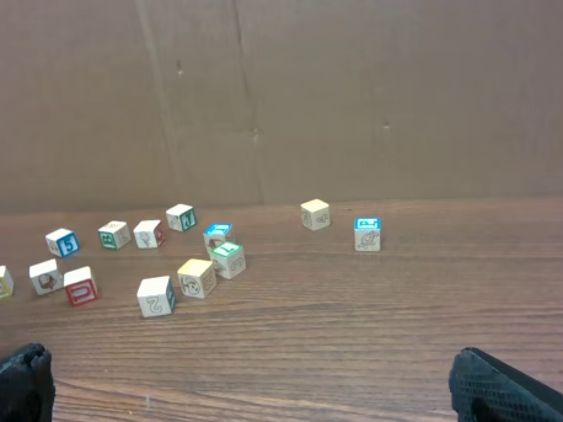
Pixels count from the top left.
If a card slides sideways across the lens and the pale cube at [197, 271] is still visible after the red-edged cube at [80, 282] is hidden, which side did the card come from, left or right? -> Left
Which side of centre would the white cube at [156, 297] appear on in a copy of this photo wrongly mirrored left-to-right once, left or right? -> Right
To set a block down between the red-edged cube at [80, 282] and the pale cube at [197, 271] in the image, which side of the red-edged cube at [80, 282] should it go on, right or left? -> Right
